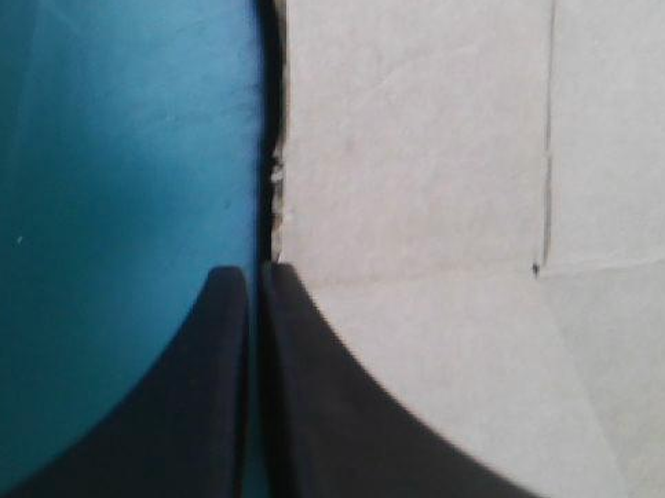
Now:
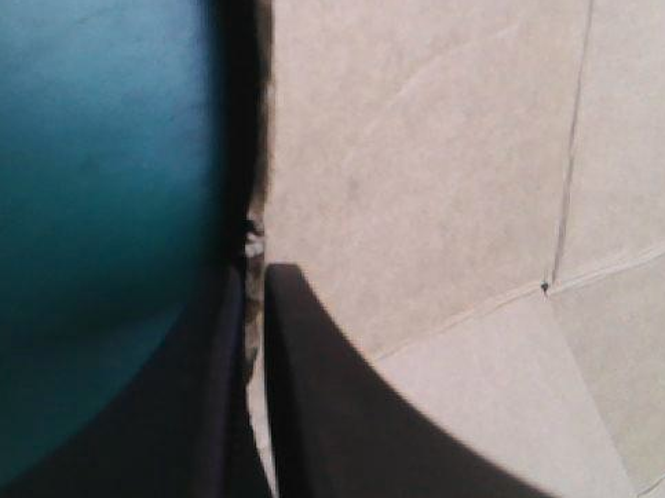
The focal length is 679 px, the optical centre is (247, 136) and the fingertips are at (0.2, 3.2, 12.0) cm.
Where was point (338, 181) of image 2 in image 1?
[337, 139]
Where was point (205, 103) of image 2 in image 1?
[254, 85]
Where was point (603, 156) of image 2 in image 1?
[582, 162]
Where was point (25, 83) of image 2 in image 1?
[145, 63]
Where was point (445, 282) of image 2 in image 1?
[432, 239]
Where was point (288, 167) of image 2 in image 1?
[299, 122]
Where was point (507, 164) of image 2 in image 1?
[481, 152]
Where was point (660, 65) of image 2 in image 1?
[631, 93]
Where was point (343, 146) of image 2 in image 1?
[340, 115]
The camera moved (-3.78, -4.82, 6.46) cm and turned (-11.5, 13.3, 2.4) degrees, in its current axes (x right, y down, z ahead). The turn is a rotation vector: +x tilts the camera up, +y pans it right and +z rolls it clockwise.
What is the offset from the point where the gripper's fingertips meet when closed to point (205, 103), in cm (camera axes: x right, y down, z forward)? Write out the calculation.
In image 1: (254, 85)
Lens distortion: small
Corrected for the turn = (254, 85) rotated by (11.5, -13.3, -2.4) degrees = (85, -57)
Parallax in y = -57 − 103 = -160 px
Pixels from centre = -57 − 136 = -193 px
Depth = (focal length × move down − pixels from centre × move ahead) ÷ parallax = (679 × (-4.82) − (-193) × 6.46) ÷ (-160) = (-3272.78 − (-1246.78)) ÷ (-160) = -2026 ÷ (-160) = 12.7 cm
Right of the camera = (x − centre x) × depth ÷ focal length = (205 − 247) × 12.7 ÷ 679 = -0.8 cm
Down from the camera = (y − centre y) × depth ÷ focal length = (103 − 136) × 12.7 ÷ 679 = -0.6 cm
From the fingertips = (right, down, depth) − fingertips = (-0.8, -0.6, 12.7) − (0.2, 3.2, 12.0) = (-1.0, -3.8, 0.7) cm
Is that point where the fingertips would close? no
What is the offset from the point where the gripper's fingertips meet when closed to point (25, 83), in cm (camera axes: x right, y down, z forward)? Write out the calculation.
In image 1: (145, 63)
Lens distortion: small
Corrected for the turn = (145, 63) rotated by (11.5, -13.3, -2.4) degrees = (-41, -82)
Parallax in y = -82 − 83 = -165 px
Pixels from centre = -82 − 136 = -218 px
Depth = (focal length × move down − pixels from centre × move ahead) ÷ parallax = (679 × (-4.82) − (-218) × 6.46) ÷ (-165) = (-3272.78 − (-1408.28)) ÷ (-165) = -1864.5 ÷ (-165) = 11.3 cm
Right of the camera = (x − centre x) × depth ÷ focal length = (25 − 247) × 11.3 ÷ 679 = -3.7 cm
Down from the camera = (y − centre y) × depth ÷ focal length = (83 − 136) × 11.3 ÷ 679 = -0.9 cm
From the fingertips = (right, down, depth) − fingertips = (-3.7, -0.9, 11.3) − (0.2, 3.2, 12.0) = (-3.9, -4.1, -0.7) cm
Is that point where the fingertips would close? no
